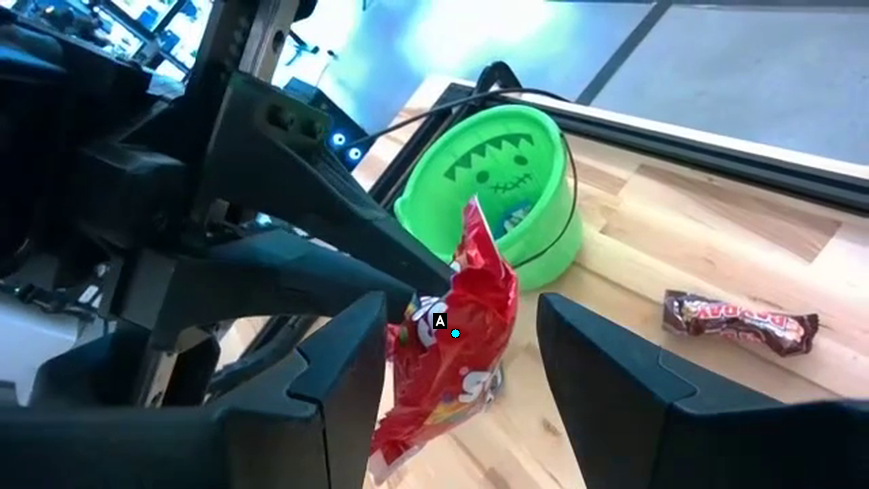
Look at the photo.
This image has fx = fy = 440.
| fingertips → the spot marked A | 0.4 inches |
